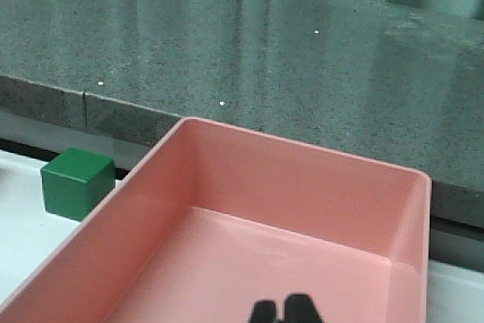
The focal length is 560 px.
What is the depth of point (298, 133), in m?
0.559
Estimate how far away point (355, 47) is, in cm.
81.5
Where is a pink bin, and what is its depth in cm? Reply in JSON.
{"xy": [232, 217], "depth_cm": 57.5}
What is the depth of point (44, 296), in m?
0.348
